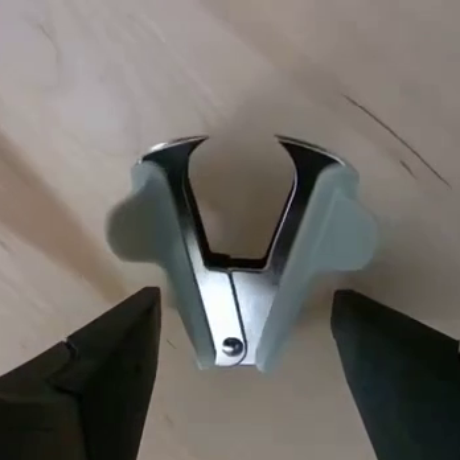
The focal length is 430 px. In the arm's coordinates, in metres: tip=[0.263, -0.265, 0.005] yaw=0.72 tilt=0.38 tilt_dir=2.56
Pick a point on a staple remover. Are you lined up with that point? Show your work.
Staple remover: at (224, 307)
Spot straight below the gripper: (251, 316)
Gap right in the image ≈ -0.007 m
Gap up in the image ≈ 0.003 m
Image right, in the arm's axes = (cos(yaw), sin(yaw)) = (cos(0.72), sin(0.72)) = (0.752, 0.659)
Image up, in the arm's axes = (-sin(yaw), cos(yaw)) = (-0.659, 0.752)
Move = gap right · image right + gap up · image up = -0.007 · (0.752, 0.659) + 0.003 · (-0.659, 0.752) = (-0.007, -0.002) m
New position = tip + move = (0.263, -0.265) + (-0.007, -0.002) = (0.256, -0.267) m
Distance to move = √((-0.007)² + (-0.002)²) = 0.007 m
Lined up (within 0.02 m)? 0.007 < 0.02, so yes
